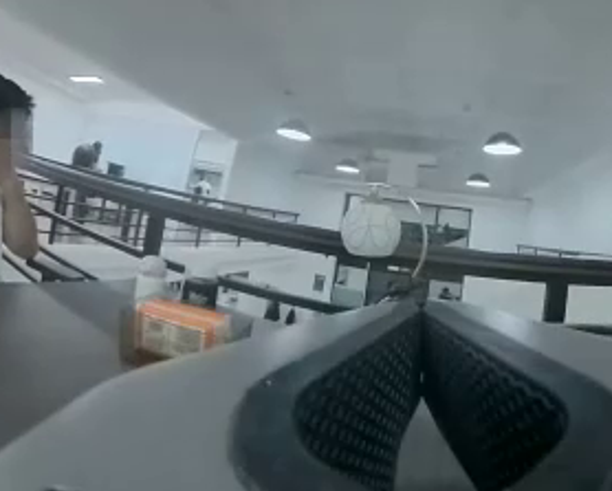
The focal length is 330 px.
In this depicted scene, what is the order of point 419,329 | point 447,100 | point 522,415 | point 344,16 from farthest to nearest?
point 447,100
point 344,16
point 419,329
point 522,415

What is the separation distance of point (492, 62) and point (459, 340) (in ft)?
14.139

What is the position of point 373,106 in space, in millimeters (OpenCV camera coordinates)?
(995, -2192, 4946)

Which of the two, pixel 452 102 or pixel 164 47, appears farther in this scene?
pixel 452 102

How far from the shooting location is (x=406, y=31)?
3.141 meters

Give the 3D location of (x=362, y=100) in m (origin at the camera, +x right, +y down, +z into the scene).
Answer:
(0.801, -2.265, 4.883)

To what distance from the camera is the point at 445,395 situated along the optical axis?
0.101 meters

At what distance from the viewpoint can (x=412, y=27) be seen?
3043 mm

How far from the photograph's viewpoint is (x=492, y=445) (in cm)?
7.8

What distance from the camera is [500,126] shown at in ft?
14.282

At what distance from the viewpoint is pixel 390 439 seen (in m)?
0.100

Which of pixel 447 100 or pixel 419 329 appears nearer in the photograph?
pixel 419 329

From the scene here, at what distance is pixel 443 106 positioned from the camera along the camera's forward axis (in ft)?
14.334

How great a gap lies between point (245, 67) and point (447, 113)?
126.43 inches

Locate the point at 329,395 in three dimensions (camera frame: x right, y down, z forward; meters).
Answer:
(0.004, 0.035, 0.081)

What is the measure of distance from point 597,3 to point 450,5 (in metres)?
1.555

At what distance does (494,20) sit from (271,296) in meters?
3.436

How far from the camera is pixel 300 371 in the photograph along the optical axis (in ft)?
0.263

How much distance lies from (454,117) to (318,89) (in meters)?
2.259

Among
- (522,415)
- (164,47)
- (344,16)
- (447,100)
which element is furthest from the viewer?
(447,100)

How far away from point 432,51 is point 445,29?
0.427 metres

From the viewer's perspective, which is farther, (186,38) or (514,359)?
(186,38)

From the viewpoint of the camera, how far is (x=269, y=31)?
3.847 metres
